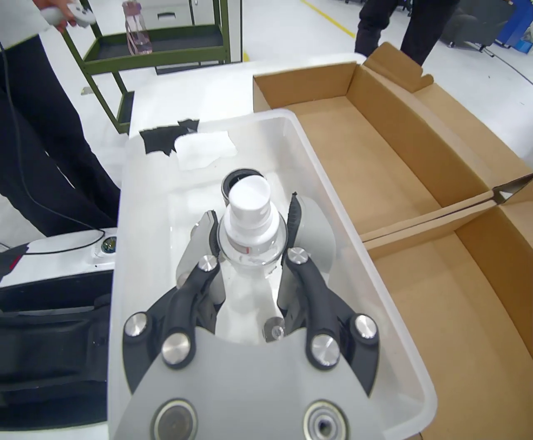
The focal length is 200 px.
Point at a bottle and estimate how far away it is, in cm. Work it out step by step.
Location: (139, 45)
Opposite edges: (125, 29), (145, 25)
Apparent size = √((145 - 125)² + (29 - 25)²) = 20 px
Physical size ≈ 9.0 cm
Distance = focal length × physical size / apparent size = 200 × 9.0 / 20 = 90.0 cm
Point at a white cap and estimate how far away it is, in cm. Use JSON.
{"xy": [250, 219], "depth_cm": 8.5}
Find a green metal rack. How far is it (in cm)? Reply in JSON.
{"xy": [206, 41], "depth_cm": 97.1}
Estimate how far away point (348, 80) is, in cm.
37.9
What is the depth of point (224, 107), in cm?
40.0
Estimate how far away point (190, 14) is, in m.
1.36
